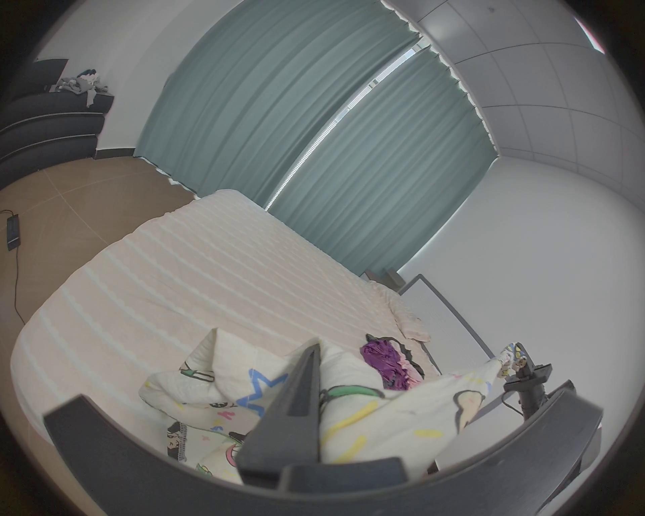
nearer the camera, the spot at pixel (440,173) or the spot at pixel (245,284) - the spot at pixel (245,284)
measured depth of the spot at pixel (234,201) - 1.00 m
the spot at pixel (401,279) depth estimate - 2.01 m
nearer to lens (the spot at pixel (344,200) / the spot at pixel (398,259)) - the spot at pixel (344,200)
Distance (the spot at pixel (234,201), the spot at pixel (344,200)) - 1.04 m
